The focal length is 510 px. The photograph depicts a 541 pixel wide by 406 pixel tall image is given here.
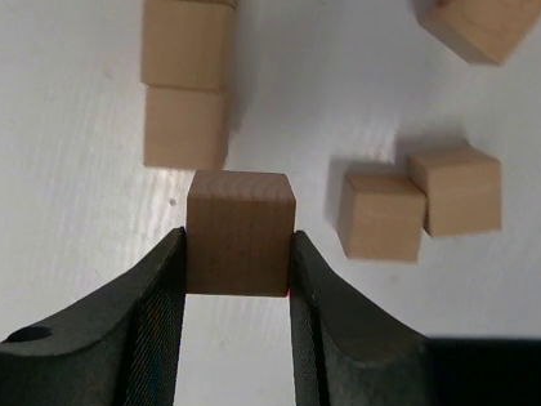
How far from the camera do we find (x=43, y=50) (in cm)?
21.3

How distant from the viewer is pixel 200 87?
0.576 feet

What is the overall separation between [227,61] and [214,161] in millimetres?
38

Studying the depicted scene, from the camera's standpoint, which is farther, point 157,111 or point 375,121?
point 375,121

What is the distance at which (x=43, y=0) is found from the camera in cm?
20.7

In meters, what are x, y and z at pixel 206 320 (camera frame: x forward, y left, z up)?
(0.253, 0.032, -0.058)

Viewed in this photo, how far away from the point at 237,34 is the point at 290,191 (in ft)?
0.320

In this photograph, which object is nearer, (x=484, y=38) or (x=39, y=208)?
(x=484, y=38)

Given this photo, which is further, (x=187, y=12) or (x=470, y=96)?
(x=470, y=96)

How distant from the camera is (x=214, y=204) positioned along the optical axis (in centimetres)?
14.0

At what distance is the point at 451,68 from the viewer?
0.218 m

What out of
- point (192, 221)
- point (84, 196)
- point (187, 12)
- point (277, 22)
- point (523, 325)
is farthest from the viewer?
point (523, 325)

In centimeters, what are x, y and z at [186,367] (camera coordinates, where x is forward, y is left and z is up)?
(26.1, 4.3, -8.4)

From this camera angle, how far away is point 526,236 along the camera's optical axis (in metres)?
0.242

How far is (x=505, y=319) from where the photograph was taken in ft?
0.835

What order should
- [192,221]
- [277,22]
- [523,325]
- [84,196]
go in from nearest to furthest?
1. [192,221]
2. [277,22]
3. [84,196]
4. [523,325]

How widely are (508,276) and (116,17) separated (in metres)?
0.217

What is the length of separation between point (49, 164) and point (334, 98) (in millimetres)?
133

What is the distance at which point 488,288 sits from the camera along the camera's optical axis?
0.249m

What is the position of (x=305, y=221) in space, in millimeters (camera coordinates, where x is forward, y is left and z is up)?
(238, -16, -8)

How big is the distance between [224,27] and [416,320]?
0.557 feet

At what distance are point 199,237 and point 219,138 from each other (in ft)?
0.170

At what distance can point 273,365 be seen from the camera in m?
0.261
